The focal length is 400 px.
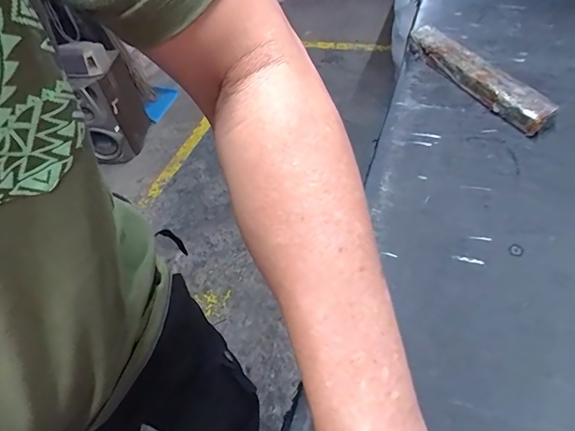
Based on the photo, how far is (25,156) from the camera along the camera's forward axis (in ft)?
0.678

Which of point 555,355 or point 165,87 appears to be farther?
point 165,87

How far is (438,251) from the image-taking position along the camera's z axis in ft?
1.330

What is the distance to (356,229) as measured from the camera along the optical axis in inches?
7.96

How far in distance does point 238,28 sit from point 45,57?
92 mm

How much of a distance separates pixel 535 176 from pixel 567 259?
11.0cm

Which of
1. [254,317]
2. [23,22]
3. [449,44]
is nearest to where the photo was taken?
[23,22]

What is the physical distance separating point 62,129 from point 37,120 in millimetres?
12

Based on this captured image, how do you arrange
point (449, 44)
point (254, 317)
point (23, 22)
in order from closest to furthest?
point (23, 22) < point (449, 44) < point (254, 317)

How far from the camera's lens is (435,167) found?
1.576 ft

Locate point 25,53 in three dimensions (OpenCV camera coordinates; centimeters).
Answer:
(-11.7, -7.3, 18.0)

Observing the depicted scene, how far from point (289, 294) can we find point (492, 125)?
45.5cm

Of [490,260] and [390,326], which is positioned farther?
[490,260]

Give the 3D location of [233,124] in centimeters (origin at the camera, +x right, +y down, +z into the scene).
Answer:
(-2.9, -5.0, 21.9)

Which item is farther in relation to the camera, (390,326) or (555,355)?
(555,355)

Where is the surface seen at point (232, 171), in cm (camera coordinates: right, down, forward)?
(-3.1, -2.4, 22.4)

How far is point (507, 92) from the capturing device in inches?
20.21

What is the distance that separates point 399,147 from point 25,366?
1.457ft

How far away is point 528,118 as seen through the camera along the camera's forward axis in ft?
1.639

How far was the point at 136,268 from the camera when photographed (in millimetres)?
415

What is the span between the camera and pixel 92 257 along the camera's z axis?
26.4 centimetres

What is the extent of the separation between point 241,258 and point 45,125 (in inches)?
52.95

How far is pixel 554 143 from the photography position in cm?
48.6
